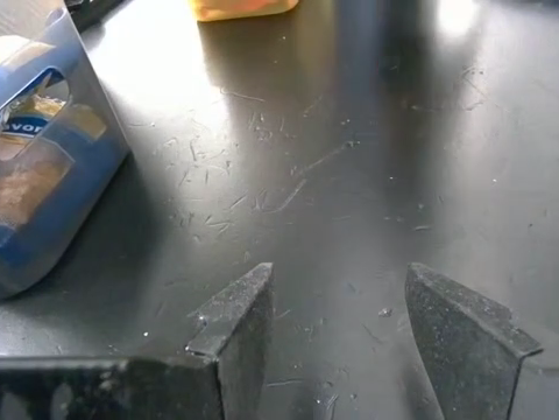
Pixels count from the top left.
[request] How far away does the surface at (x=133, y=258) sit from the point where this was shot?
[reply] approx. 7.2 inches
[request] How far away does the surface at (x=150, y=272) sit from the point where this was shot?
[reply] approx. 6.9 inches
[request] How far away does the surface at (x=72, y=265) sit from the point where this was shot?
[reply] approx. 7.5 inches
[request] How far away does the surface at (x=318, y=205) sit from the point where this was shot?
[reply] approx. 7.0 inches
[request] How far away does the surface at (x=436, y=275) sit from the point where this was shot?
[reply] approx. 3.6 inches
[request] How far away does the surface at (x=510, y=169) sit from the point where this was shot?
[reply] approx. 6.5 inches
